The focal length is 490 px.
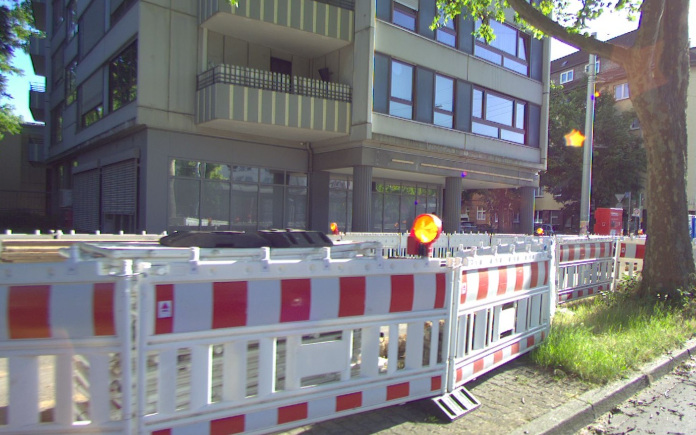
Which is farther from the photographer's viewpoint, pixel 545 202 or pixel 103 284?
pixel 545 202

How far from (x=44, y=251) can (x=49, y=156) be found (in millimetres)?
20515

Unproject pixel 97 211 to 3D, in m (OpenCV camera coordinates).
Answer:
(-8.85, -0.22, 17.70)

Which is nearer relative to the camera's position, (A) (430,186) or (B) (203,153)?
(B) (203,153)

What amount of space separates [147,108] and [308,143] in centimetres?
521

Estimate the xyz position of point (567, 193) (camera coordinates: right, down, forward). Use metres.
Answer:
(17.84, -1.84, 39.44)

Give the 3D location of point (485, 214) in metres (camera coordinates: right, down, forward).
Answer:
(17.20, -0.39, 60.91)

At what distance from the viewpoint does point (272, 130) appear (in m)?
15.4

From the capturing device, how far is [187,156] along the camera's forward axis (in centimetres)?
1446

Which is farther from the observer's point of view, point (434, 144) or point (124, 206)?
point (434, 144)

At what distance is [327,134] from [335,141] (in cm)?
34

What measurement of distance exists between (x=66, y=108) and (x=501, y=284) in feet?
78.4

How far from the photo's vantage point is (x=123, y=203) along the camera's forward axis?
1510cm

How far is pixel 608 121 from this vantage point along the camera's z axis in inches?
1507

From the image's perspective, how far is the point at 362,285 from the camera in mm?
10358

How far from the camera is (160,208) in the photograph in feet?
45.9

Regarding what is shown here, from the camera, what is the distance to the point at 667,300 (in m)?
7.06

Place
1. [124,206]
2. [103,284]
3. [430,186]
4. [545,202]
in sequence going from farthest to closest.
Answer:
1. [545,202]
2. [430,186]
3. [124,206]
4. [103,284]

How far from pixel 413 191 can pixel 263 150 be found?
23.3 ft

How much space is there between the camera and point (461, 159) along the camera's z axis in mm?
17804

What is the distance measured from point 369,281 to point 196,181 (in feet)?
21.9

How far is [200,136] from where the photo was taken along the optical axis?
14.7 meters

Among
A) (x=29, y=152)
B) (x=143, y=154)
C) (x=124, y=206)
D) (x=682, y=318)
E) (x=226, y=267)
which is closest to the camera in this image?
(x=226, y=267)
